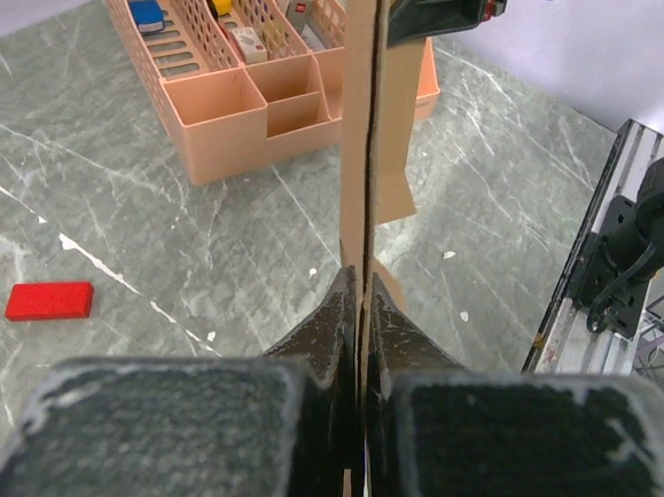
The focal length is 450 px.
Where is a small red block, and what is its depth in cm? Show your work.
Location: (34, 301)
Edge pixels: (49, 282), (50, 318)
Size in the image = √((50 − 49)² + (318 − 282)²) = 36 px
Actual size ≈ 3.1 cm
Depth = focal length × actual size / size in the image = 450 × 3.1 / 36 = 38.8 cm
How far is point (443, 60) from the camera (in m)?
0.694
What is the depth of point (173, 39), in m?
0.588
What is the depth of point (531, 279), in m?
0.497
